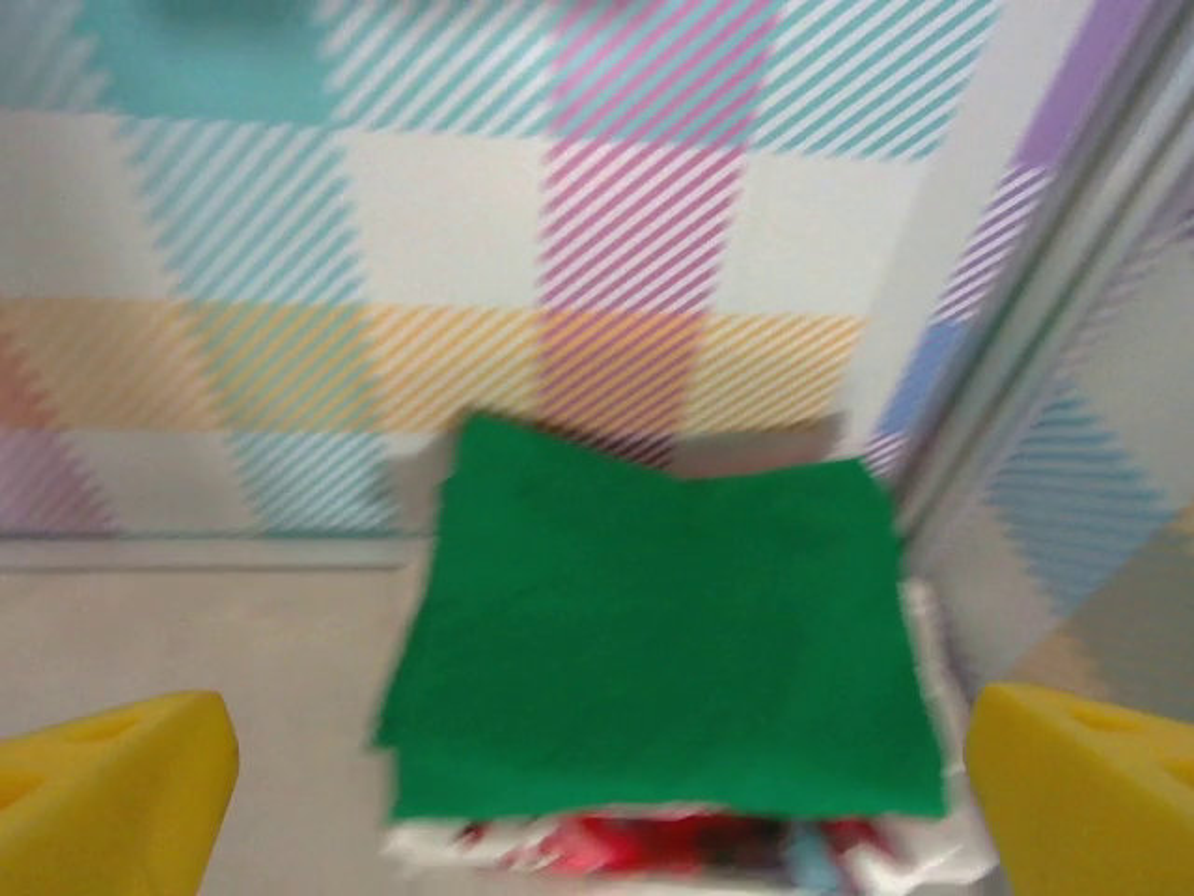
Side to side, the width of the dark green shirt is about 23.7 centimeters.
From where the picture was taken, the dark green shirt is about 35.0 centimeters away.
